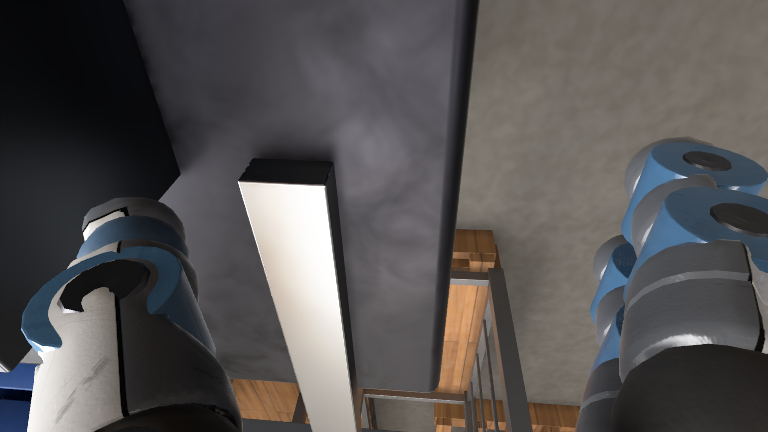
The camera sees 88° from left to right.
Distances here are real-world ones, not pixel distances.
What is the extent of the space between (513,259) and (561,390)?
1.05 meters

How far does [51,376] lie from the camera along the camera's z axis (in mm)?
61

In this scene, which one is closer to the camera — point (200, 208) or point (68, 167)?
point (68, 167)

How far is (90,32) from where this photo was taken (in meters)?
0.20

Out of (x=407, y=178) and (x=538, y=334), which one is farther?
(x=538, y=334)

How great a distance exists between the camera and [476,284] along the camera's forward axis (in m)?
1.31

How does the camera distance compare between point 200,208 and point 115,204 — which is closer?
point 115,204

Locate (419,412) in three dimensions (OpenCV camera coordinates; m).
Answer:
(0.216, 1.197, 2.411)

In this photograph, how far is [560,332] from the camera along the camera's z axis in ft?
5.80

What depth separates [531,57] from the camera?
3.379ft

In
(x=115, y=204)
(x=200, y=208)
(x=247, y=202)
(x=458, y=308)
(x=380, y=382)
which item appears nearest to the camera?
(x=115, y=204)

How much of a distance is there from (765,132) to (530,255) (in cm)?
74.3

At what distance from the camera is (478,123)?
116.2 cm

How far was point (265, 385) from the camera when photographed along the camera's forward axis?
2.02 metres

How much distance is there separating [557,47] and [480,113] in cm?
25.0

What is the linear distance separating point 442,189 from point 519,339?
5.757ft

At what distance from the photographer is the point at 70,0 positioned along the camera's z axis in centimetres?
18.8

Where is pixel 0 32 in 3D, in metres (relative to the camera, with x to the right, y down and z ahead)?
(-0.153, -0.073, 0.158)

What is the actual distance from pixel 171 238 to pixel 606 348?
0.351ft

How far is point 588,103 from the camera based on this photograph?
109.4 cm

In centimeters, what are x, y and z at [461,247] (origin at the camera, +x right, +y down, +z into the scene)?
(26.6, 10.8, 135.8)

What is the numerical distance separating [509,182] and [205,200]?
3.668 ft

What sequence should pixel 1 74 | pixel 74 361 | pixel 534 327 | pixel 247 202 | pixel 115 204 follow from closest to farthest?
pixel 74 361, pixel 115 204, pixel 1 74, pixel 247 202, pixel 534 327
